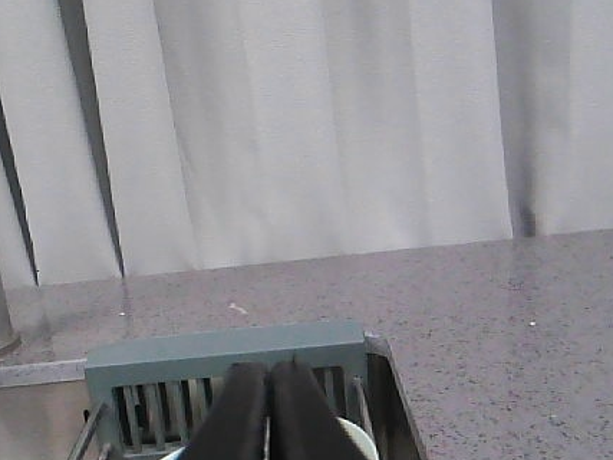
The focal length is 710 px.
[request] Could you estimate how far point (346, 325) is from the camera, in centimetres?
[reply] 46.6 cm
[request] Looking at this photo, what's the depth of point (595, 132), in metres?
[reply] 0.627 m
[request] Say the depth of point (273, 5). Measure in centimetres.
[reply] 58.8 cm
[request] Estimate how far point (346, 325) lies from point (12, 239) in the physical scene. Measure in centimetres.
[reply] 33.7 cm
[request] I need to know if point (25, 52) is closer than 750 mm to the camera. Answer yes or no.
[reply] Yes
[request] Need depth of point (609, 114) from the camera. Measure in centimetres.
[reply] 62.3 cm
